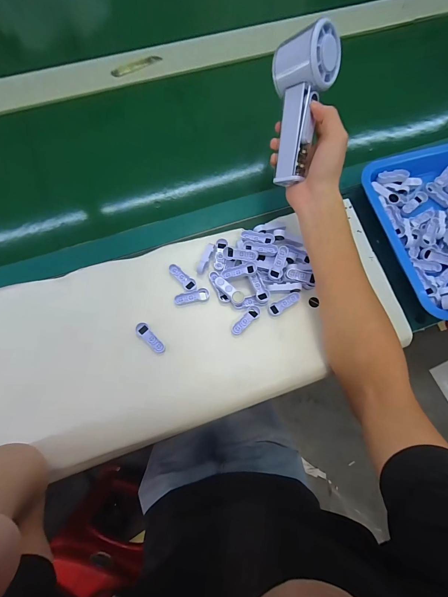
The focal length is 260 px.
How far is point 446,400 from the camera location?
1.034 meters

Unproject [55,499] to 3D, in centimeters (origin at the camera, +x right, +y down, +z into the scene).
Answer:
(-51.5, 61.6, 72.2)

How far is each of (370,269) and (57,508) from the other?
3.456 feet

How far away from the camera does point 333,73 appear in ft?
1.084

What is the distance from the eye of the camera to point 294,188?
1.163 ft

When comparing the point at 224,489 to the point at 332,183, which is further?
the point at 224,489

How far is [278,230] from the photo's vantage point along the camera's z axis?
390 millimetres

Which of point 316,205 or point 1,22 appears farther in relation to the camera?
point 1,22

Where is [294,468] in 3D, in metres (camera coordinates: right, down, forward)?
(0.128, 0.309, 0.442)

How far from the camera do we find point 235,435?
49.6cm

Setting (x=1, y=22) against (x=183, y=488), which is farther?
(x=1, y=22)

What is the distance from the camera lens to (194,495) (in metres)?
0.423

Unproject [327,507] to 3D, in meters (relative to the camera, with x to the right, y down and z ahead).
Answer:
(0.386, 0.784, 0.896)

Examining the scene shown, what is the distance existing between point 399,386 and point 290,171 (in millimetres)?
288

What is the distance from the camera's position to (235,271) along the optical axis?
372mm

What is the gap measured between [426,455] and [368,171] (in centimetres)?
38.9

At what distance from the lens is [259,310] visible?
1.198ft

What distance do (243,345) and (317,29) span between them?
13.90 inches

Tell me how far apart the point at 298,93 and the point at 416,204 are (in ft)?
0.835

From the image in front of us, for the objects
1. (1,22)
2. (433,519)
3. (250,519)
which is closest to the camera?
(433,519)

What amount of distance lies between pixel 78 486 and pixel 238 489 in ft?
2.263

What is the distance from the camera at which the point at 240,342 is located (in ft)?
1.190

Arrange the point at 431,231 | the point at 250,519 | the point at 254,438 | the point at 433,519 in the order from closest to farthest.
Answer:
1. the point at 433,519
2. the point at 250,519
3. the point at 431,231
4. the point at 254,438
